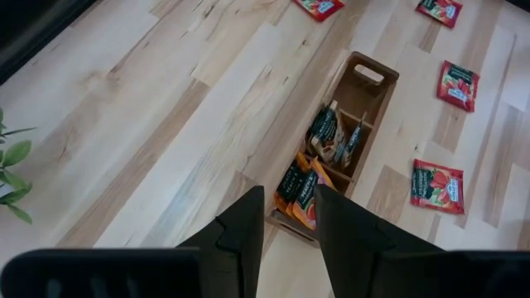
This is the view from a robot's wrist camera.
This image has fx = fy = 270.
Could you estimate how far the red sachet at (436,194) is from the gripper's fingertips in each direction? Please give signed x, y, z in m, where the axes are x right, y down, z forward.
[0.223, 0.039, 0.256]

